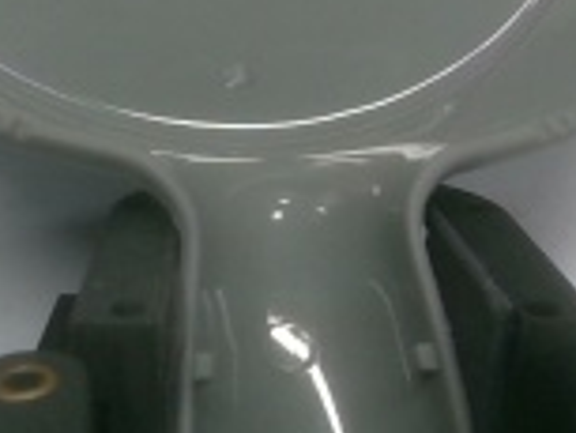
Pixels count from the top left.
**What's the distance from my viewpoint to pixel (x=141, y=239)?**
0.085 m

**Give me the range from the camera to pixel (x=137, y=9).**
0.132 m

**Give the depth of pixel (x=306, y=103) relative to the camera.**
0.123 m

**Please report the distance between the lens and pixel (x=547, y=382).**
0.075 m

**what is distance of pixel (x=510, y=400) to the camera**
0.076 m

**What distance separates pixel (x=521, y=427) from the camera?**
0.076 m

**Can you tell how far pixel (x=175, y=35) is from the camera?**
0.129 m

